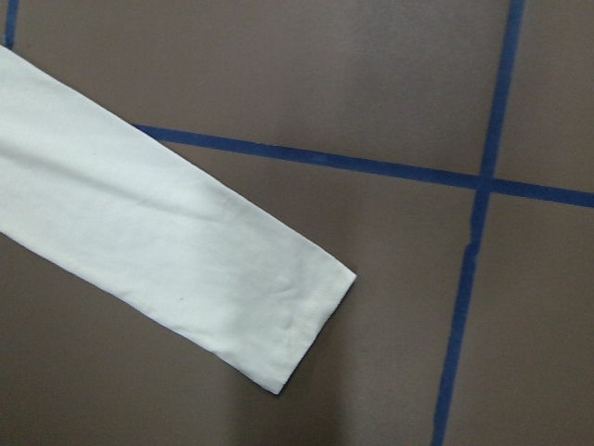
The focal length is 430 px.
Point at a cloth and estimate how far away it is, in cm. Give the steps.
Location: (97, 197)
Opposite edges: (100, 287), (180, 158)
Size in pixels = sqrt((180 - 100)**2 + (287 - 158)**2) = 152 px
Real size ~ 12.6 cm
Depth = focal length * real size / size in pixels = 430 * 12.6 / 152 = 35.6 cm
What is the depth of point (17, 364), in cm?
37.5
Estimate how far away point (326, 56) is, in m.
0.312
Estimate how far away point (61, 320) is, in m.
0.365
